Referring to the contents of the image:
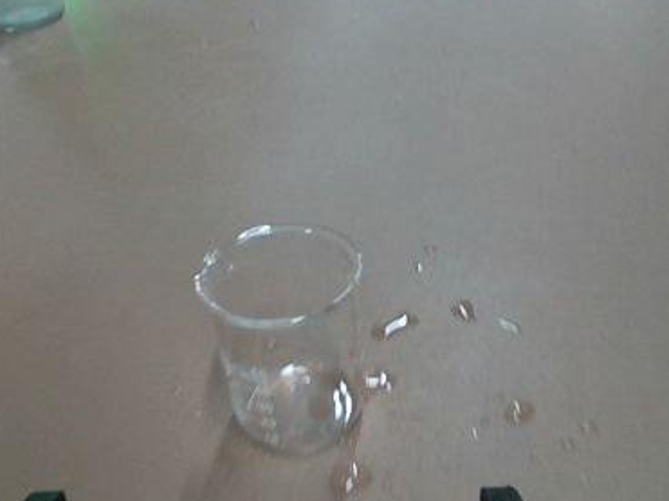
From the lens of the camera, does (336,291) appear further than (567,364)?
Yes

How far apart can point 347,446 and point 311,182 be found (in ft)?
0.554

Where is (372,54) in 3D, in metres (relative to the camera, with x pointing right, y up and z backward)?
(0.027, 0.142, -0.504)

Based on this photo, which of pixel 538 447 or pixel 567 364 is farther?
pixel 567 364

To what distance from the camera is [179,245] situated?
0.331 m

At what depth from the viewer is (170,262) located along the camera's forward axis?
0.321 meters

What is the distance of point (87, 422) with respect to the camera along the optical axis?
0.249 m

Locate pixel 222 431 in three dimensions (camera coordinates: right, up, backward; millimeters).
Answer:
(-39, -63, -242)

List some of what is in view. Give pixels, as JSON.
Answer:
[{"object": "clear glass cup", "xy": [280, 336]}]

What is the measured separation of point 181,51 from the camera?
541mm

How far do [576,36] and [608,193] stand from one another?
8.29 inches

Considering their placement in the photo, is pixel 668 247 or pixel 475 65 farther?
pixel 475 65

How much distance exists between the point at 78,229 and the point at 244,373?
0.486ft

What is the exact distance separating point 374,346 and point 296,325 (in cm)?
3.9

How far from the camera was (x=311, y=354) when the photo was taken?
0.834ft

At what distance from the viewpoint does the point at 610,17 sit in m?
0.531

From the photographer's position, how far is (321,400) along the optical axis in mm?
249

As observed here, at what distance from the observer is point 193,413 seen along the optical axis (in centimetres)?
24.9
